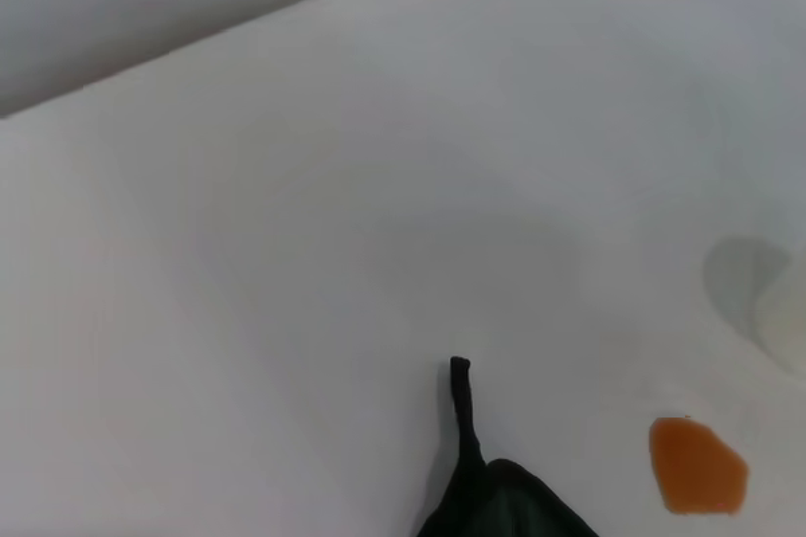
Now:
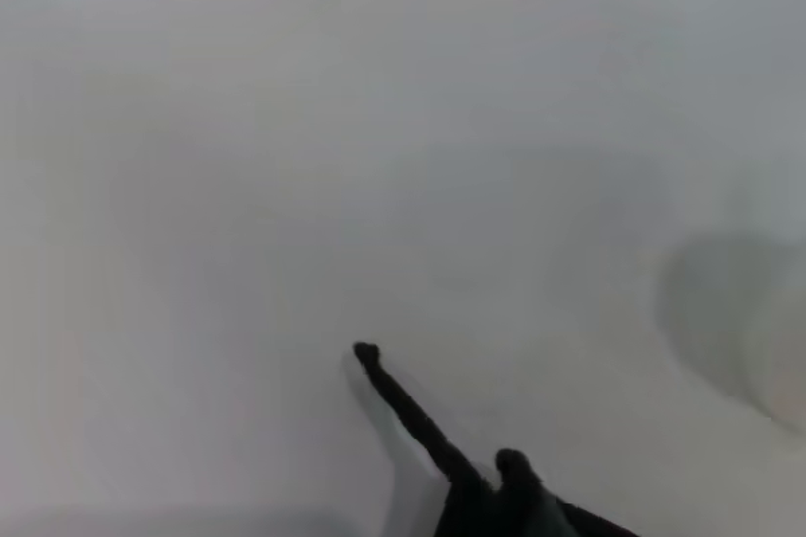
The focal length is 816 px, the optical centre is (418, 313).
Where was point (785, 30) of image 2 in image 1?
[788, 117]
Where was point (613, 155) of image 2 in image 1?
[667, 178]
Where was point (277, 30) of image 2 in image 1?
[456, 61]
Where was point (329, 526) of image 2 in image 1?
[486, 361]
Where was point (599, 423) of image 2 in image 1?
[647, 336]
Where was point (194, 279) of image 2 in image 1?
[407, 208]
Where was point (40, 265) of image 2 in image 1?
[318, 183]
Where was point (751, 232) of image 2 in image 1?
[752, 242]
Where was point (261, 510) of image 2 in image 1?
[447, 344]
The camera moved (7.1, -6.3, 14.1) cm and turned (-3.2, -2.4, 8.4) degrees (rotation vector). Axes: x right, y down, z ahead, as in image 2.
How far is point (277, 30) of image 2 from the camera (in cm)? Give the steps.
In image 1: (456, 61)
Lens distortion: small
With the camera's turn undone = (456, 61) rotated by (3.2, 2.4, -8.4) degrees = (450, 4)
Parallax in x = 450 − 277 = 173 px
Pixels from centre = 450 − 418 = 32 px
Depth = (focal length × move right − pixels from centre × move ahead) ÷ parallax = (816 × 7.1 − 32 × 14.1) ÷ 173 = (5793.6 − 451.2) ÷ 173 = 5342.4 ÷ 173 = 30.9 cm
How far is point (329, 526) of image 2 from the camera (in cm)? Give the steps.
In image 1: (486, 361)
Lens distortion: small
With the camera's turn undone = (486, 361) rotated by (3.2, 2.4, -8.4) degrees = (523, 303)
Parallax in y = 303 − 526 = -223 px
Pixels from centre = 303 − 313 = -10 px
Depth = (focal length × move down − pixels from centre × move ahead) ÷ parallax = (816 × (-6.3) − (-10) × 14.1) ÷ (-223) = (-5140.8 − (-141)) ÷ (-223) = -4999.8 ÷ (-223) = 22.4 cm
